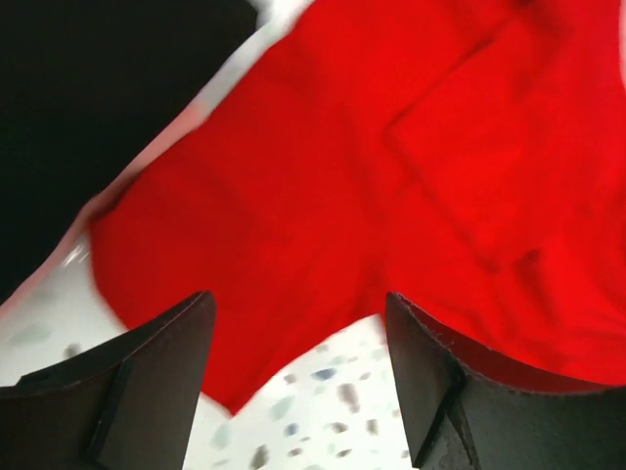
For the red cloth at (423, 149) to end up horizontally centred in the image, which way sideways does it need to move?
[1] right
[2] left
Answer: 2
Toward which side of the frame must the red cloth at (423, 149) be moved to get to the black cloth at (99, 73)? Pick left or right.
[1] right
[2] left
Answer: 2
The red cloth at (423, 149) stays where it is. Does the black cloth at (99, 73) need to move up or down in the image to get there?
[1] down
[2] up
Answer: 1
